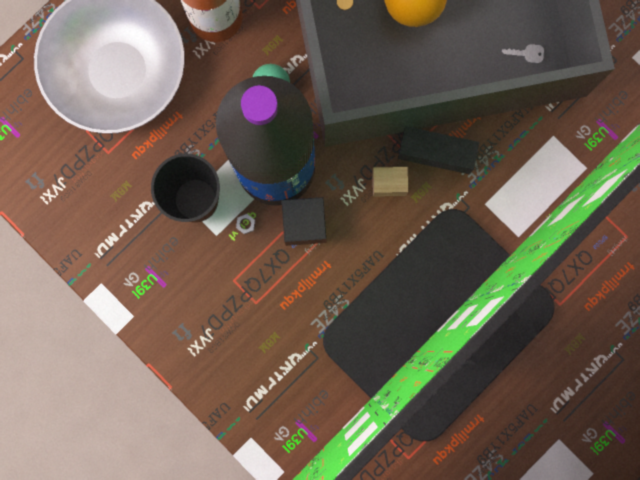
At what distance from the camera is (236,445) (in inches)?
46.34

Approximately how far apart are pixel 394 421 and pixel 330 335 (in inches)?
18.39

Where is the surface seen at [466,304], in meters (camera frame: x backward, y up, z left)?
(-1.005, -0.060, -0.137)

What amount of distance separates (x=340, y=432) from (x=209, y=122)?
400mm

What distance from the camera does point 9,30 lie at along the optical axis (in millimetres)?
2104

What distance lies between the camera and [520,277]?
2.556 feet

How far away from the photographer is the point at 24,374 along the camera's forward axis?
6.677 feet

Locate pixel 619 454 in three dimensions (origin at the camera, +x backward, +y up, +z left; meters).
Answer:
(-1.174, -0.234, -0.326)

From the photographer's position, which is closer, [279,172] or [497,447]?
[279,172]

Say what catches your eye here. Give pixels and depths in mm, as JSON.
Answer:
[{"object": "cup", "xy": [186, 188], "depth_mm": 1202}, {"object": "block", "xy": [438, 150], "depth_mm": 1175}]

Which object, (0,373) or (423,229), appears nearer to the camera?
(423,229)

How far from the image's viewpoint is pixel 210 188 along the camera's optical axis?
3.944 ft

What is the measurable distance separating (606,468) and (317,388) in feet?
1.07

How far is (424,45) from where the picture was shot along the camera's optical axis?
3.998ft

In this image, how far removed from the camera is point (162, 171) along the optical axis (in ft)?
3.69

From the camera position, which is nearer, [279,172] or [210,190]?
[279,172]

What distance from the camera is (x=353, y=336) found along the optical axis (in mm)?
1179

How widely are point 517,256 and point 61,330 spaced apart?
127.7 centimetres
